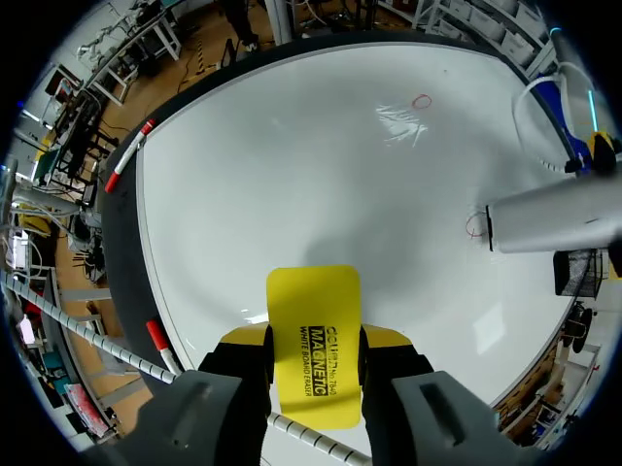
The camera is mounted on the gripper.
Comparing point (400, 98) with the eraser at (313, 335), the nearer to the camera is the eraser at (313, 335).
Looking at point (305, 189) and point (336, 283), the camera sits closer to point (336, 283).
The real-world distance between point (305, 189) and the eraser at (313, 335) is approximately 5 inches.
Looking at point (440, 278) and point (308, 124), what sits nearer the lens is point (440, 278).
